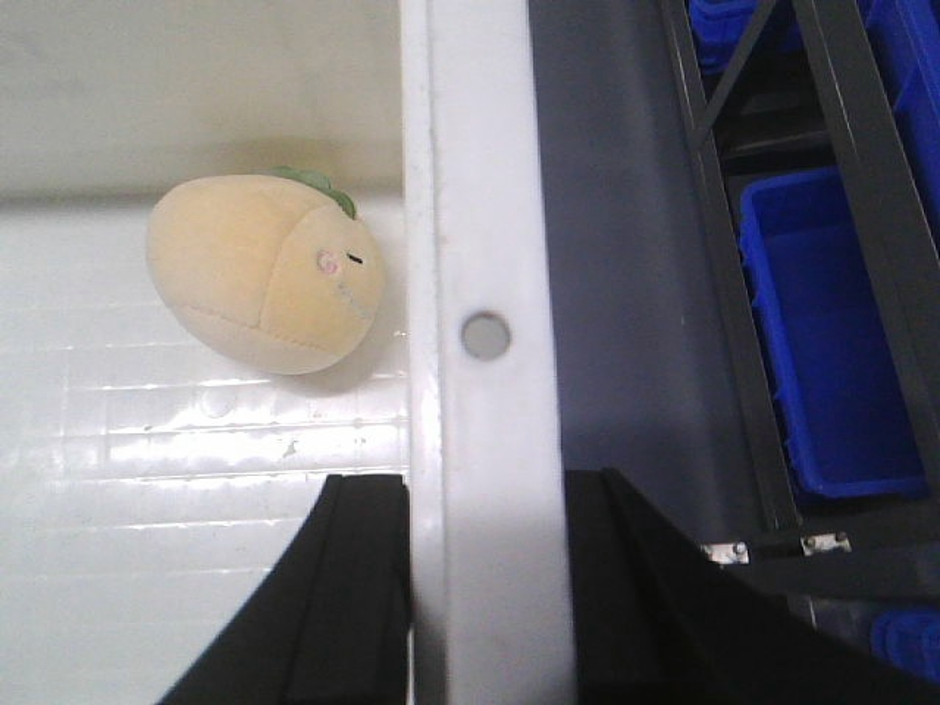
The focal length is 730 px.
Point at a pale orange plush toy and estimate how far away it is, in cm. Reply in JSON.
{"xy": [266, 265], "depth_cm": 26.6}
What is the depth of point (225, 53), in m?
0.241
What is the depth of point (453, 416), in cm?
9.1
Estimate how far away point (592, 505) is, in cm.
9.9
